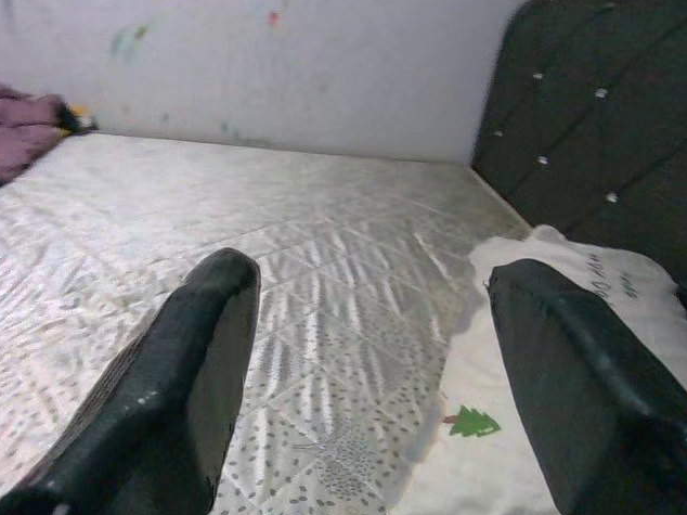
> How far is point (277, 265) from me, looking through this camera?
830 mm
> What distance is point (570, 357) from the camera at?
70 mm
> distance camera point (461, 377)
488 mm
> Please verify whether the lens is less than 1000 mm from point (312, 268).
yes
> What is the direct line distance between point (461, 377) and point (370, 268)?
394 mm
